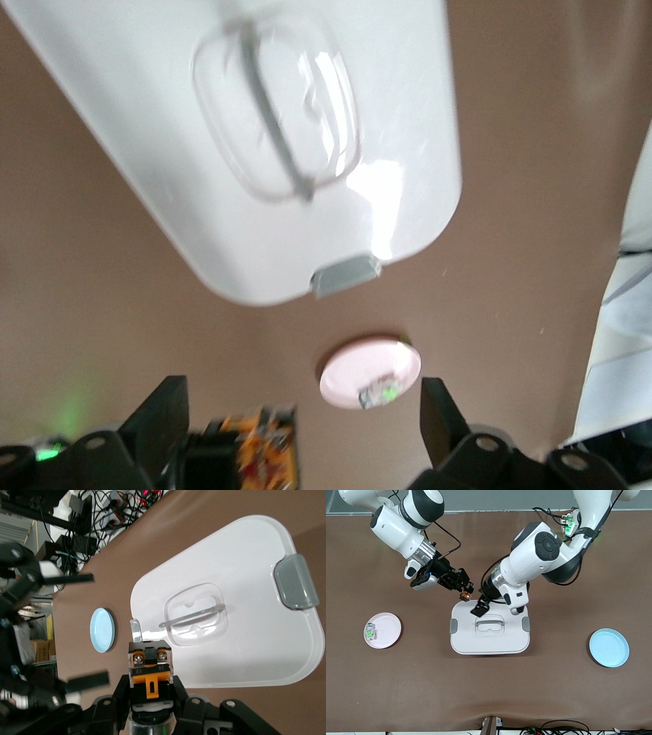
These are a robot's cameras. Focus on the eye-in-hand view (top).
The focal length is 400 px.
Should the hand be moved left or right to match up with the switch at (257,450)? I'm going with left.
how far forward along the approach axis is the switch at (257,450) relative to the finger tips Roughly 0.021 m.
